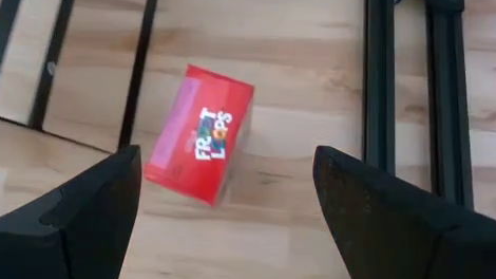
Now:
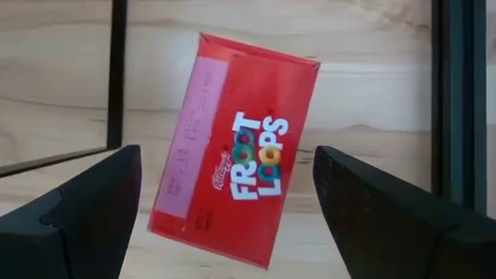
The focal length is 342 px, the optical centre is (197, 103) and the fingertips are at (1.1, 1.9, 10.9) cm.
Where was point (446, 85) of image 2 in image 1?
[370, 131]
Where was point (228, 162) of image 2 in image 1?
[195, 136]
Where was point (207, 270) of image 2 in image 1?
[180, 263]
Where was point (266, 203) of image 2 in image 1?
[215, 162]
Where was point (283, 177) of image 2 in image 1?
[227, 149]
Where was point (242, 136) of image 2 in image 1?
[204, 122]
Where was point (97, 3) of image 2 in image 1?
[125, 53]
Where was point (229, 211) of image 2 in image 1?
[193, 165]
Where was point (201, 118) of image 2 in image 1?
[182, 111]
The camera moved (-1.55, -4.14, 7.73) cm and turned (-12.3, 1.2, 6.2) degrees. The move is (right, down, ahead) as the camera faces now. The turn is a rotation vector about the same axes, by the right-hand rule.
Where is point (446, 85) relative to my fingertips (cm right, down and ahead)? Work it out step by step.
Match in image 1: (370, 131)
Lens distortion: small
Corrected for the turn = (370, 131) rotated by (12.3, -1.2, -6.2) degrees = (361, 39)
Disparity in x = 361 - 446 = -85 px
Pixels from centre = 361 - 197 = 164 px
Depth = (focal length * move right - pixels from centre * move ahead) / disparity = (342 * (-1.55) - 164 * 7.73) / (-85) = (-530.1 - 1267.72) / (-85) = -1797.82 / (-85) = 21.2 cm
Right of the camera ~ 15.7 cm
Down from the camera ~ -1.1 cm
From the fingertips = (right, down, depth) - fingertips = (15.7, -1.1, 21.2) - (1.1, 1.9, 10.9) = (14.6, -3.0, 10.3) cm
Between the fingers? no
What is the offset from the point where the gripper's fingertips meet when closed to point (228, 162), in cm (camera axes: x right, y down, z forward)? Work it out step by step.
Match in image 1: (195, 136)
Lens distortion: small
Corrected for the turn = (195, 136) rotated by (12.3, -1.2, -6.2) degrees = (187, 63)
Disparity in y = 63 - 162 = -99 px
Pixels from centre = 63 - 103 = -40 px
Depth = (focal length * move down - pixels from centre * move ahead) / disparity = (342 * (-4.14) - (-40) * 7.73) / (-99) = (-1415.88 - (-309.2)) / (-99) = -1106.68 / (-99) = 11.2 cm
Right of the camera = (x - centre x) * depth / focal length = (228 - 197) * 11.2 / 342 = 1.0 cm
Down from the camera = (y - centre y) * depth / focal length = (162 - 103) * 11.2 / 342 = 1.9 cm
From the fingertips = (right, down, depth) - fingertips = (1.0, 1.9, 11.2) - (1.1, 1.9, 10.9) = (-0.1, 0.0, 0.3) cm
Between the fingers? yes
